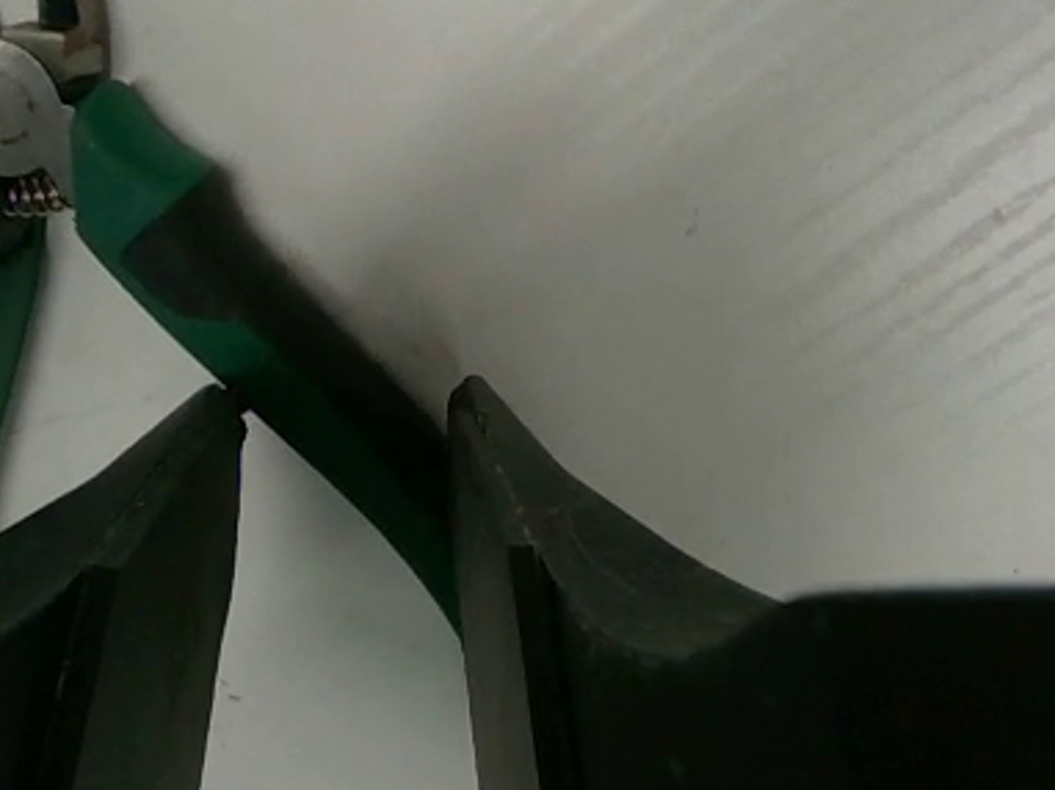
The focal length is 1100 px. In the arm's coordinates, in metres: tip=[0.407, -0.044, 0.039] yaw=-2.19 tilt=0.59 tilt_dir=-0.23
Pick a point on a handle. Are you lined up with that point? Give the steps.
Handle: at (158, 214)
Going straight down, the gripper lands at: (342, 397)
Offset right in the picture: about -0.022 m
Offset up in the picture: about 0.026 m
Picture right, in the arm's axes = (cos(yaw), sin(yaw)) = (cos(-2.19), sin(-2.19)) = (-0.580, -0.814)
Picture up, in the arm's axes = (-sin(yaw), cos(yaw)) = (0.814, -0.580)
Move = offset right * picture right + offset up * picture up = -0.022 * (-0.580, -0.814) + 0.026 * (0.814, -0.580) = (0.034, 0.003) m
Target = tip + move = (0.407, -0.044) + (0.034, 0.003) = (0.441, -0.041) m
Distance to move = sqrt(0.034^2 + 0.003^2) = 0.034 m
Lined up (within 0.02 m)? 0.034 >= 0.02, so no
